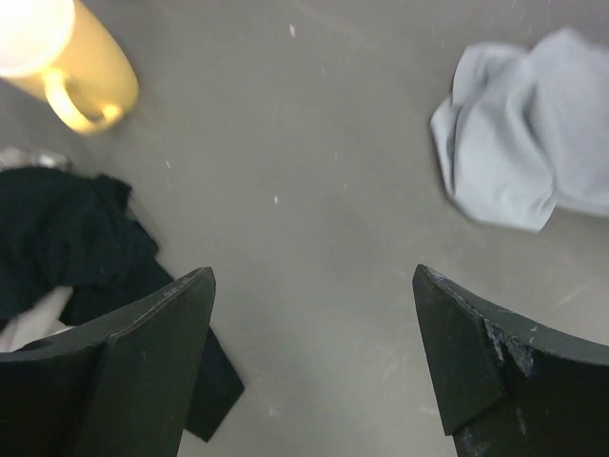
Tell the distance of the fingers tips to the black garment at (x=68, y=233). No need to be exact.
The black garment at (x=68, y=233) is 9 inches away.
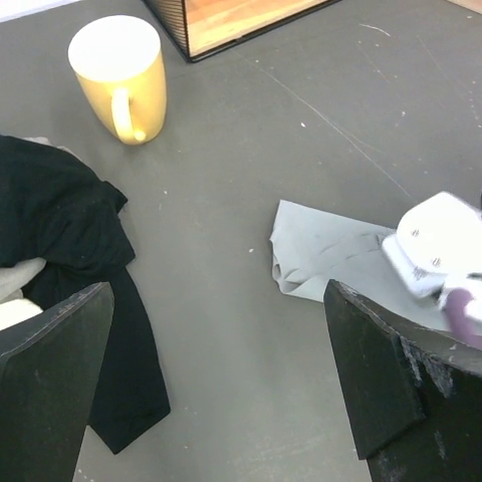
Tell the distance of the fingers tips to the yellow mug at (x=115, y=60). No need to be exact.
The yellow mug at (x=115, y=60) is 11 inches away.
